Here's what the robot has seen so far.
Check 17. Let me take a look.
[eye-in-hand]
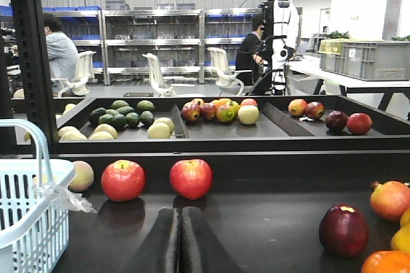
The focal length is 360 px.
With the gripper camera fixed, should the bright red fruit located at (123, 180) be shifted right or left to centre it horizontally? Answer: Right
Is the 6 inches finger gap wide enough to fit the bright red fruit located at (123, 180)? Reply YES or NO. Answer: YES
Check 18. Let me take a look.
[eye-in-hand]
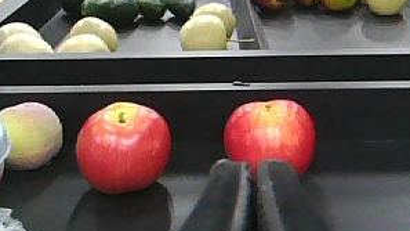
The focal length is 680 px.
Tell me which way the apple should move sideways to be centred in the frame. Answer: Right
